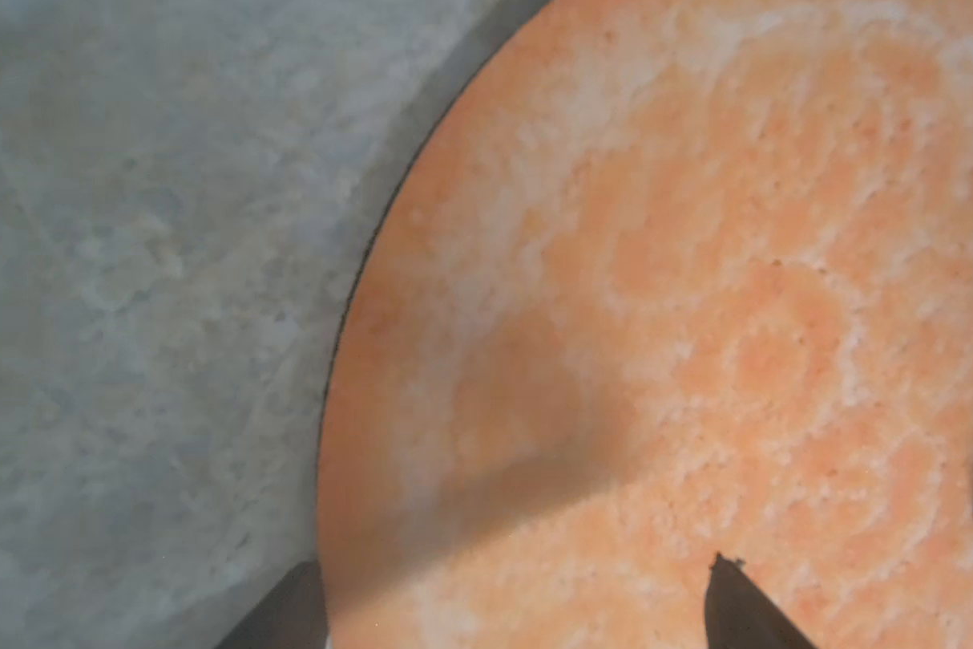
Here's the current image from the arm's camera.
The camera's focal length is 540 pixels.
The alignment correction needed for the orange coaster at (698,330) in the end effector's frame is 0.036 m right and 0.025 m up.
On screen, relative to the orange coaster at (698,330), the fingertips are lower.
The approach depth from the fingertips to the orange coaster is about 0.032 m.
